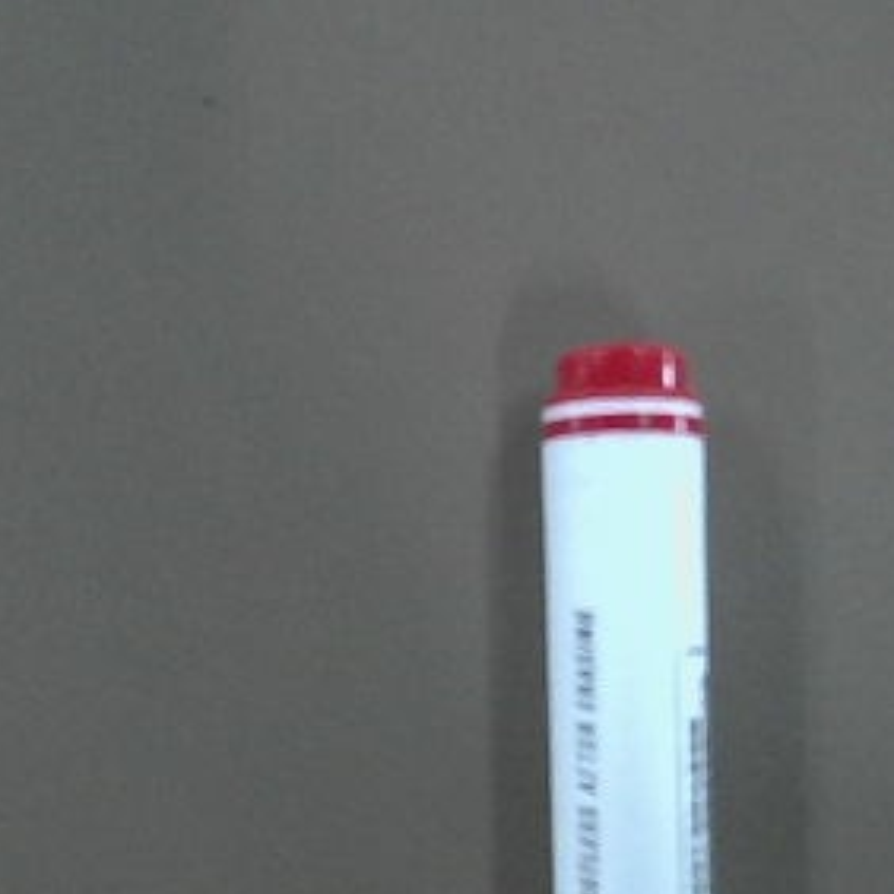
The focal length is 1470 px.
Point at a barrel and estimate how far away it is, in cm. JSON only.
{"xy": [629, 854], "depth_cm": 13.3}
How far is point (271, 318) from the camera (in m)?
0.15
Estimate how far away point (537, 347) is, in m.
0.15
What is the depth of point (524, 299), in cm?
15.3
